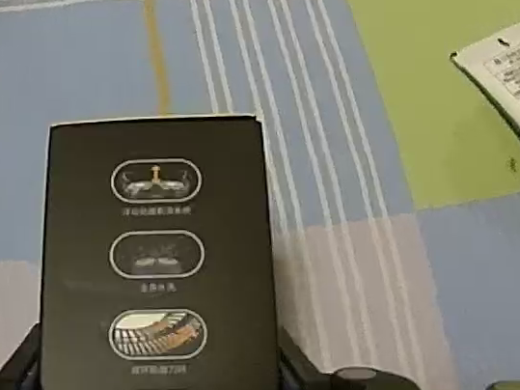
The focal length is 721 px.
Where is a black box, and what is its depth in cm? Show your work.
Location: (161, 313)
Endpoints: (41, 326), (276, 326)
Size in the image = 276 - 41 = 235 px
True size ~ 4.1 cm
Depth = focal length * true size / size in the image = 721 * 4.1 / 235 = 12.6 cm
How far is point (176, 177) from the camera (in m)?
0.137
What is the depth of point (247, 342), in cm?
12.2
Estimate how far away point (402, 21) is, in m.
0.261
